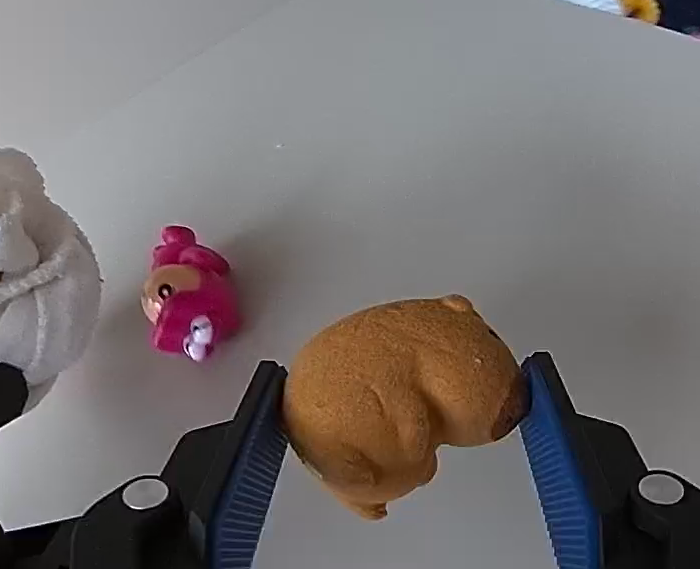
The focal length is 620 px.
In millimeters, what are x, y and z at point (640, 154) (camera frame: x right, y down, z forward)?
(140, -61, 270)

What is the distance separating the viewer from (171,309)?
0.24m

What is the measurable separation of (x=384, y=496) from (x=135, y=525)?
0.05m

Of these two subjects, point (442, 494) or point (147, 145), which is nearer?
point (442, 494)

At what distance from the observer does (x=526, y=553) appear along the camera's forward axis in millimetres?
177

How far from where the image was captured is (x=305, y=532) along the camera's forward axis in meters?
0.20

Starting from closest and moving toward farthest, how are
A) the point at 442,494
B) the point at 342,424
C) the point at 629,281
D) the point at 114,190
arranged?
the point at 342,424, the point at 442,494, the point at 629,281, the point at 114,190

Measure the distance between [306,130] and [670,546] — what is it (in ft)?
1.07

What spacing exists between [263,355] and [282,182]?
0.11m

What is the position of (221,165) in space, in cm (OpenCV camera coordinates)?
(-7.8, -7.0, 36.1)

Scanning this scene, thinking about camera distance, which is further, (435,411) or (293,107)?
(293,107)

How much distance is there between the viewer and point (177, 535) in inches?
3.10

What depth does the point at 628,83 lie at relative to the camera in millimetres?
306

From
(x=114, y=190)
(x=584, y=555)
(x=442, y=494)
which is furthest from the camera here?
(x=114, y=190)

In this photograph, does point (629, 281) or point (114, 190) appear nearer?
point (629, 281)

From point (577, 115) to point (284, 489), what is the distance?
0.765 ft

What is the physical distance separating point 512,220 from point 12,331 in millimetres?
206

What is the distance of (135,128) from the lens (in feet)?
1.40

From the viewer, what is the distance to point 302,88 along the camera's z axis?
392 millimetres

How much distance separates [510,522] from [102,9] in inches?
17.31

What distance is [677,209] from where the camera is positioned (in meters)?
0.24

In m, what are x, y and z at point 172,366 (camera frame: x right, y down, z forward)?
(-0.080, 0.038, 0.269)

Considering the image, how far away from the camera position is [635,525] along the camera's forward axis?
0.07 metres
